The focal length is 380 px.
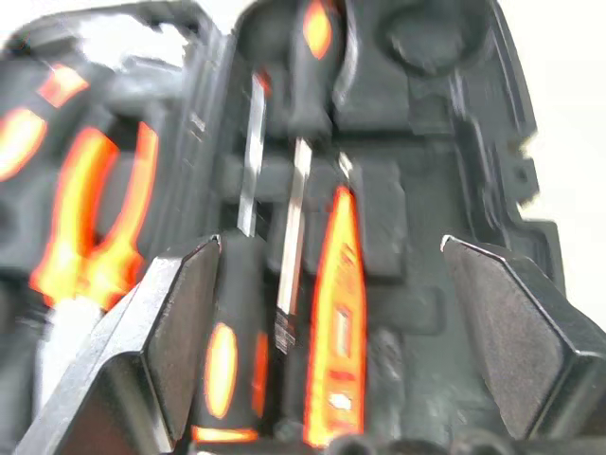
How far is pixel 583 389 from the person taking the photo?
0.197 ft

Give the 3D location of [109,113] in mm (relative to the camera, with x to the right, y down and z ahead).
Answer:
(-103, -62, 198)

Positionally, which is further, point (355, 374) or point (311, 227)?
point (311, 227)

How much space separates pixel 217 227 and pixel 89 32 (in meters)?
0.162

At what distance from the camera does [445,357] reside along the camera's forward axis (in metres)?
0.137

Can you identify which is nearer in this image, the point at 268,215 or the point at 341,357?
the point at 341,357

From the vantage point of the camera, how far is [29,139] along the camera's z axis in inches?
7.61

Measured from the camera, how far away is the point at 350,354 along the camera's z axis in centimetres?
12.5

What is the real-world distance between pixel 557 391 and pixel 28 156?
232 millimetres

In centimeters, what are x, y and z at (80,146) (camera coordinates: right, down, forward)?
(-11.3, -4.2, 18.9)

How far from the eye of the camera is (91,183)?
0.589 feet

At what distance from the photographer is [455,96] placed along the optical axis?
172 mm

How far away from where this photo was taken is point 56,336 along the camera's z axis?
0.152 m

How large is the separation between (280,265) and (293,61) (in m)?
0.107

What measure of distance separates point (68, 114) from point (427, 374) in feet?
0.709

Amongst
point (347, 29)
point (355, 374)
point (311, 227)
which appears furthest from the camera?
point (347, 29)

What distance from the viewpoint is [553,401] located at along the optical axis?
0.066 meters

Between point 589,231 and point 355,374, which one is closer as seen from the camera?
point 355,374

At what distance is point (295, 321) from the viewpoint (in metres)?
0.145

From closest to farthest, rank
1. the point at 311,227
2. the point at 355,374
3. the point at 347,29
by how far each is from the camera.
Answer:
the point at 355,374 → the point at 311,227 → the point at 347,29

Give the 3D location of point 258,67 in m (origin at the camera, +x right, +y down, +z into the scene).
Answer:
(-0.024, -0.087, 0.202)

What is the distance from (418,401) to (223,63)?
180 millimetres
